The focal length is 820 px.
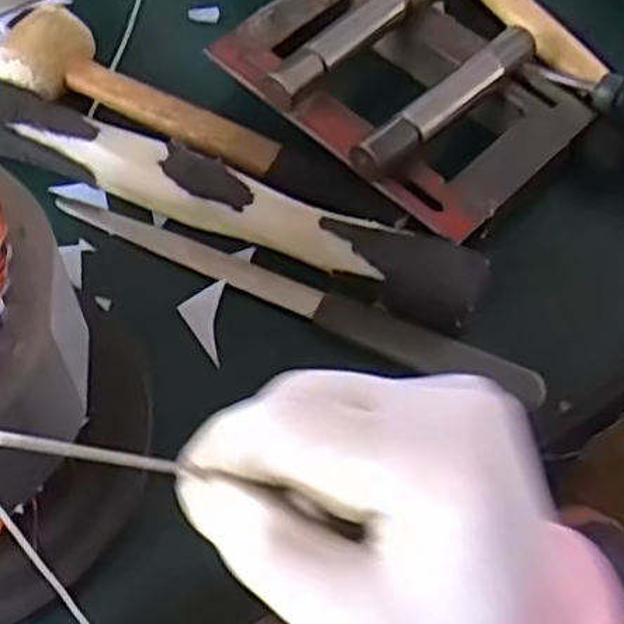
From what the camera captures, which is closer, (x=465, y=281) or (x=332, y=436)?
(x=332, y=436)

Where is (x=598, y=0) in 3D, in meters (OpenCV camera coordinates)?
(0.191, -0.209, 0.584)

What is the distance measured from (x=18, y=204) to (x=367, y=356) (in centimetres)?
20.0

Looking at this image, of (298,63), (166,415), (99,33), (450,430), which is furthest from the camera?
(99,33)

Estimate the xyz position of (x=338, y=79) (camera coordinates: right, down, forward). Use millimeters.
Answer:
(17, -158, 570)

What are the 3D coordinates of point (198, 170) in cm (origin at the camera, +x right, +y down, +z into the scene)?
(-6.1, -7.5, 43.8)

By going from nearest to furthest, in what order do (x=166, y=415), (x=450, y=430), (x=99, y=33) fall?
(x=450, y=430)
(x=166, y=415)
(x=99, y=33)

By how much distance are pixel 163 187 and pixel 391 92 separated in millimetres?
187

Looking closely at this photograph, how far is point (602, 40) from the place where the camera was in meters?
0.565

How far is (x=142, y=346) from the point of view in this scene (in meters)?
0.413

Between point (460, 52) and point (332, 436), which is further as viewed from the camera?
point (460, 52)

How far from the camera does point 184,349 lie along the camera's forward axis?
0.426 m

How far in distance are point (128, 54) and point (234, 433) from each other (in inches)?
15.04

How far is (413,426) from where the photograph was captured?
0.205 metres

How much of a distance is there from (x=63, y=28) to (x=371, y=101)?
0.672 ft

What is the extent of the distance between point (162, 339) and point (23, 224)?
130mm

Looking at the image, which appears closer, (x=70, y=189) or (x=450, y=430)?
(x=450, y=430)

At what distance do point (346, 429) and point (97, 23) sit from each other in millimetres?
434

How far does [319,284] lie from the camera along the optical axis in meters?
0.450

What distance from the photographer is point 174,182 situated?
44.5cm

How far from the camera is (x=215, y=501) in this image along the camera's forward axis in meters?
0.217

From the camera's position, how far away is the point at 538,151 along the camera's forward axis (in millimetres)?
486

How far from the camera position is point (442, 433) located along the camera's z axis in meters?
0.204
